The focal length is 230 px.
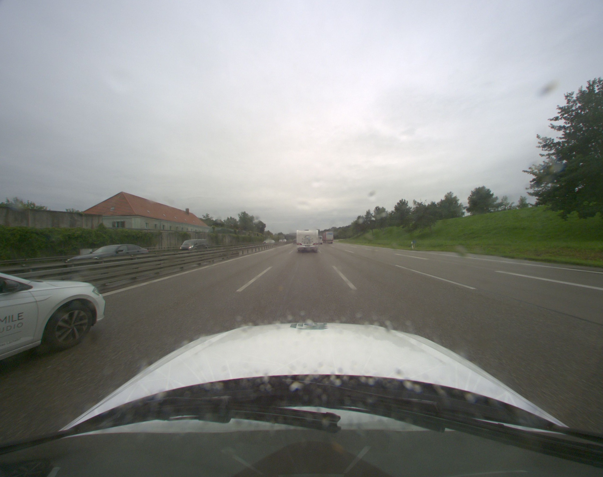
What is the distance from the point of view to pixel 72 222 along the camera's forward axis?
97.4ft

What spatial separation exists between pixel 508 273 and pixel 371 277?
6.06m

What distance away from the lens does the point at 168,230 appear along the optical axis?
1806 inches

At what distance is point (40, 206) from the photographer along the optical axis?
3308 centimetres

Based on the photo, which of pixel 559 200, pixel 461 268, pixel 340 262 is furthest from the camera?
pixel 559 200

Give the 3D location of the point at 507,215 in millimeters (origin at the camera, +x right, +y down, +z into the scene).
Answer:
(31882, -3334, 35567)

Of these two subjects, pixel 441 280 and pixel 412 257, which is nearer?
pixel 441 280

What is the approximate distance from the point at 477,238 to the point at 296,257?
1068 inches

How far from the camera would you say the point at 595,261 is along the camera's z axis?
39.4 feet

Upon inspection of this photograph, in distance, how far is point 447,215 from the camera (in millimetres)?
79904

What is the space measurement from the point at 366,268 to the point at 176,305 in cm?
839

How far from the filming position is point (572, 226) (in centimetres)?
2266

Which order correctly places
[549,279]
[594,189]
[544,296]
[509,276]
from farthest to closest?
[594,189] → [509,276] → [549,279] → [544,296]

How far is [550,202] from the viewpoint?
66.1ft

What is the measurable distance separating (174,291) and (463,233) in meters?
41.3

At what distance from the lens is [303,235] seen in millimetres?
24199

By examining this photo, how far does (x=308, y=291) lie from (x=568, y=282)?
8638mm

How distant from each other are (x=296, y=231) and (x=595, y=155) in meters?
24.9

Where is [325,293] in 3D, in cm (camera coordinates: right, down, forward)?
(54, 152, 624)

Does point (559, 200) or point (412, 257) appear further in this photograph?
point (559, 200)

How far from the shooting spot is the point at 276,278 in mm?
8808

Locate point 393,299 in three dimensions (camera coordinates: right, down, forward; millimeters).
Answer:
(2144, 1501, 5516)

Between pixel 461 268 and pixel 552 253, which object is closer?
pixel 461 268
